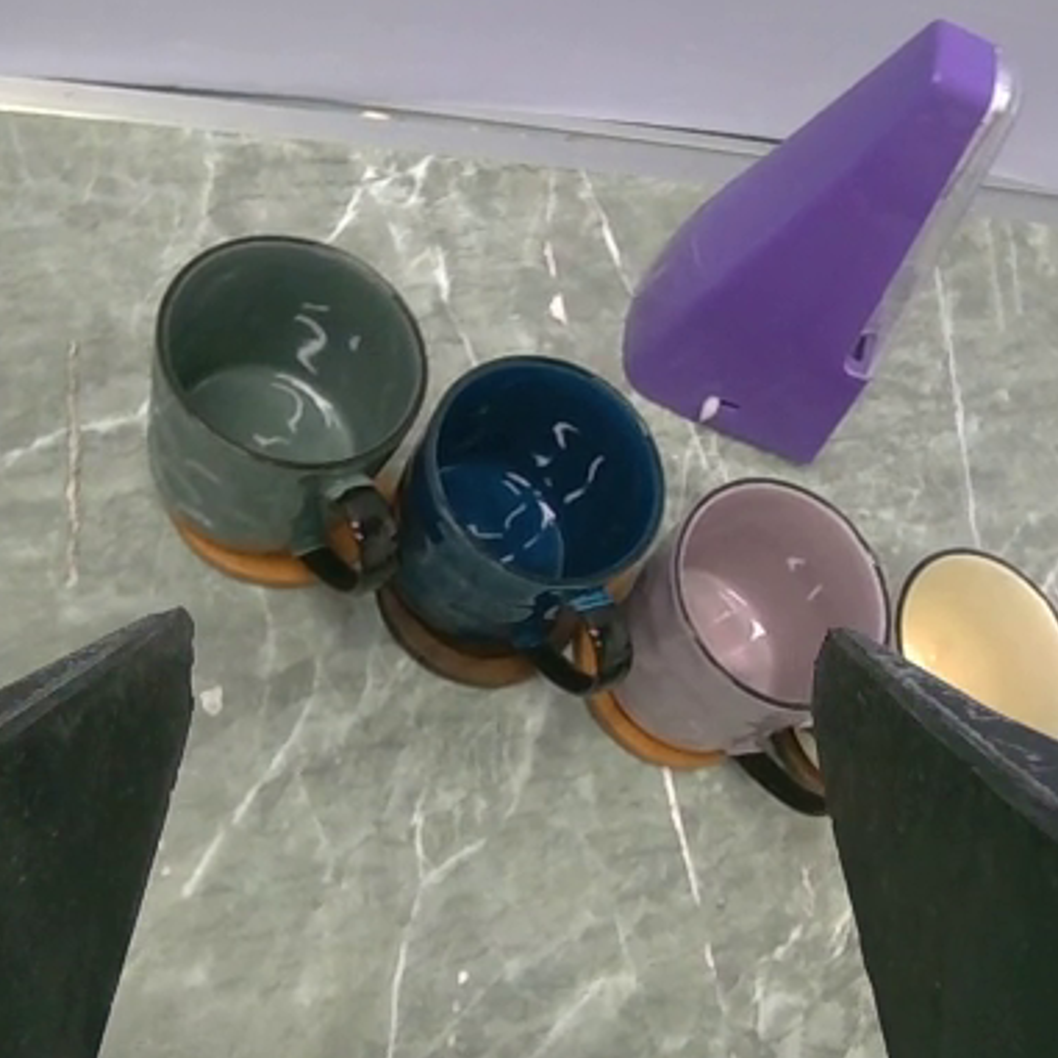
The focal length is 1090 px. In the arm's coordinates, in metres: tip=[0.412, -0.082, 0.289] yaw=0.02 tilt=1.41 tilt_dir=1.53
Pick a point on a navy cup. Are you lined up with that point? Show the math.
Navy cup: at (531, 504)
Where the gripper would land if lowered straight down: (246, 931)
Error right in the picture ≈ 0.086 m
Error up in the picture ≈ 0.165 m
Picture right, in the arm's axes = (cos(yaw), sin(yaw)) = (cos(0.02), sin(0.02)) = (1.000, 0.020)
Picture up, in the arm's axes = (-sin(yaw), cos(yaw)) = (-0.020, 1.000)
Move = error right × picture right + error up × picture up = 0.086 × (1.000, 0.020) + 0.165 × (-0.020, 1.000) = (0.083, 0.167) m
New position = tip + move = (0.412, -0.082) + (0.083, 0.167) = (0.495, 0.085) m
Length of the move = √(0.083² + 0.167²) = 0.186 m
Lined up (within 0.02 m)? 0.186 ≥ 0.02, so no
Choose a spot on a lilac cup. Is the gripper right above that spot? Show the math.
Lilac cup: at (765, 567)
Where the gripper would land if lowered straight down: (246, 931)
Error right in the picture ≈ 0.180 m
Error up in the picture ≈ 0.143 m
Picture right, in the arm's axes = (cos(yaw), sin(yaw)) = (cos(0.02), sin(0.02)) = (1.000, 0.020)
Picture up, in the arm's axes = (-sin(yaw), cos(yaw)) = (-0.020, 1.000)
Move = error right × picture right + error up × picture up = 0.180 × (1.000, 0.020) + 0.143 × (-0.020, 1.000) = (0.177, 0.147) m
New position = tip + move = (0.412, -0.082) + (0.177, 0.147) = (0.589, 0.065) m
Length of the move = √(0.177² + 0.147²) = 0.230 m
Lined up (within 0.02 m)? 0.230 ≥ 0.02, so no
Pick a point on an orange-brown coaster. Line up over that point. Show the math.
Orange-brown coaster: at (487, 670)
Where the gripper would land if lowered straight down: (246, 931)
Error right in the picture ≈ 0.079 m
Error up in the picture ≈ 0.102 m
Picture right, in the arm's axes = (cos(yaw), sin(yaw)) = (cos(0.02), sin(0.02)) = (1.000, 0.020)
Picture up, in the arm's axes = (-sin(yaw), cos(yaw)) = (-0.020, 1.000)
Move = error right × picture right + error up × picture up = 0.079 × (1.000, 0.020) + 0.102 × (-0.020, 1.000) = (0.077, 0.104) m
New position = tip + move = (0.412, -0.082) + (0.077, 0.104) = (0.489, 0.022) m
Length of the move = √(0.077² + 0.104²) = 0.129 m
Lined up before the move (within 0.02 m)? 0.129 ≥ 0.02, so no
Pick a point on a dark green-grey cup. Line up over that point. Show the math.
Dark green-grey cup: at (290, 373)
Where the gripper would land if lowered straight down: (246, 931)
Error right in the picture ≈ -0.017 m (as if seen from straight overhead; perspective puts the point's pixel right of the landing spot)
Error up in the picture ≈ 0.199 m
Picture right, in the arm's axes = (cos(yaw), sin(yaw)) = (cos(0.02), sin(0.02)) = (1.000, 0.020)
Picture up, in the arm's axes = (-sin(yaw), cos(yaw)) = (-0.020, 1.000)
Move = error right × picture right + error up × picture up = -0.017 × (1.000, 0.020) + 0.199 × (-0.020, 1.000) = (-0.021, 0.199) m
New position = tip + move = (0.412, -0.082) + (-0.021, 0.199) = (0.391, 0.117) m
Length of the move = √((-0.021)² + 0.199²) = 0.200 m
Lined up before the move (within 0.02 m)? 0.200 ≥ 0.02, so no
